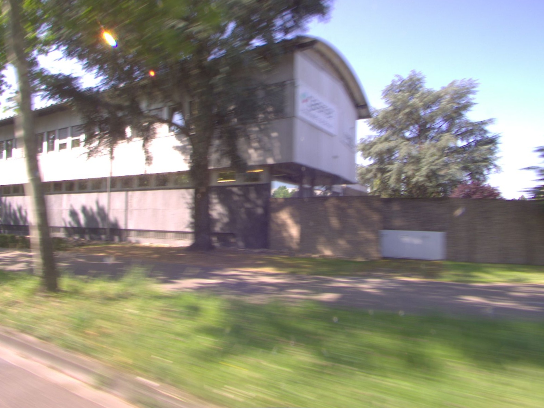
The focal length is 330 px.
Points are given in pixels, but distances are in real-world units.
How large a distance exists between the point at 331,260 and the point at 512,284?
6.07m

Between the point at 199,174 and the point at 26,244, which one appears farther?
the point at 26,244

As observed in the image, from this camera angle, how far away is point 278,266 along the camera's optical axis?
10.7 meters

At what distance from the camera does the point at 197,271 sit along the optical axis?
31.3 feet

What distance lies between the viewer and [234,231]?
52.9 ft

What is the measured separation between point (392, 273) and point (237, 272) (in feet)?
14.7

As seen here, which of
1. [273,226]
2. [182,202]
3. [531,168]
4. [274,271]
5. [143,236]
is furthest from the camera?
[143,236]

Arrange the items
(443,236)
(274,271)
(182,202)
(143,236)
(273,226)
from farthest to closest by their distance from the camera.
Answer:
(143,236), (182,202), (273,226), (443,236), (274,271)

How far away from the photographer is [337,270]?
9945mm

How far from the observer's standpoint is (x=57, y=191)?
2958 cm

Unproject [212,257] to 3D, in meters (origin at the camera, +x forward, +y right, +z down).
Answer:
(12.21, -2.16, 1.87)

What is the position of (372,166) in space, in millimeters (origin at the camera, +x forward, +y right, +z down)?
(40079, 12112, -4356)

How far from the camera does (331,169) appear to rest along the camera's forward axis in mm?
17038

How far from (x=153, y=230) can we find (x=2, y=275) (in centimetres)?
1132

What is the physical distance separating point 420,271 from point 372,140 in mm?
35648

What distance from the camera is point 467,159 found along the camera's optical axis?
3800 cm

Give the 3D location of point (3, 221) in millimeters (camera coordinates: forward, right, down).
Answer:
(28041, -22255, 1423)

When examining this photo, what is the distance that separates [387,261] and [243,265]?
19.2 feet

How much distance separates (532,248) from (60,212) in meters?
27.2

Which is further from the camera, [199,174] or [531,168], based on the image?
[199,174]

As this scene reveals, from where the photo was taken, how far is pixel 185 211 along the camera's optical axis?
17.8m

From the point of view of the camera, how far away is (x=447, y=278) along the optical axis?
8813mm

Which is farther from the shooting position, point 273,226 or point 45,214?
point 273,226
